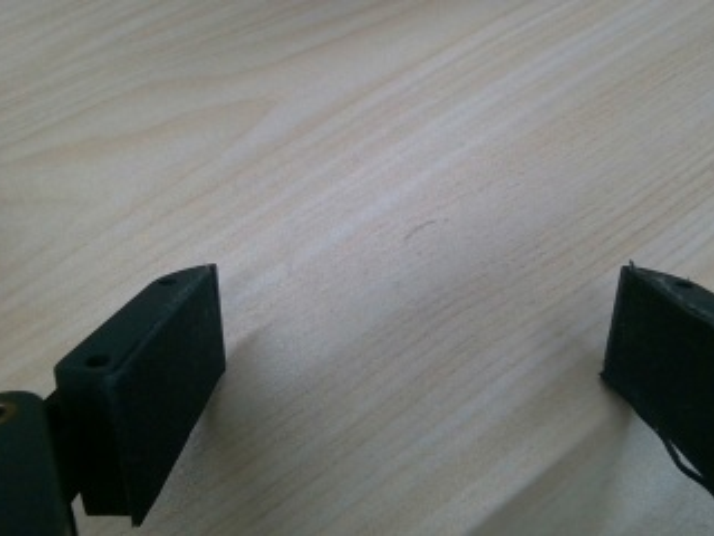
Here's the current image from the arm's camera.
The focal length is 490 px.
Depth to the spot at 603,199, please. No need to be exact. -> The spot at 603,199 lies at roughly 0.12m from the camera.
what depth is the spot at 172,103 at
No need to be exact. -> The z-distance from the camera to the spot at 172,103 is 0.14m.
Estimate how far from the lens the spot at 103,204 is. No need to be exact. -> The spot at 103,204 has a depth from the camera of 0.13m.
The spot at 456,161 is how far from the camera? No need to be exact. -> The estimated depth of the spot at 456,161 from the camera is 0.13m.
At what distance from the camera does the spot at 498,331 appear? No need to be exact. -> From the viewpoint of this photo, the spot at 498,331 is 0.11m away.
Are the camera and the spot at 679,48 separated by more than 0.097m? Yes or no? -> Yes.
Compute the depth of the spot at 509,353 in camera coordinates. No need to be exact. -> The picture puts the spot at 509,353 at a depth of 0.10m.
